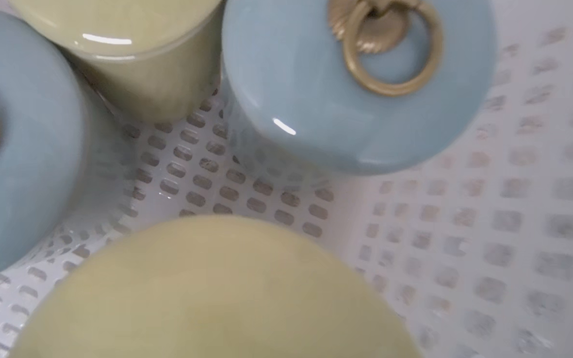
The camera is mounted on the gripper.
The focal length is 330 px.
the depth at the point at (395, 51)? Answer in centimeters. Depth: 9.4 centimetres.
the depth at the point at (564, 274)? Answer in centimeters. Depth: 10.3 centimetres.
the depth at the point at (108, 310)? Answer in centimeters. Depth: 5.9 centimetres.
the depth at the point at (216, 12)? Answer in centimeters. Depth: 9.4 centimetres.
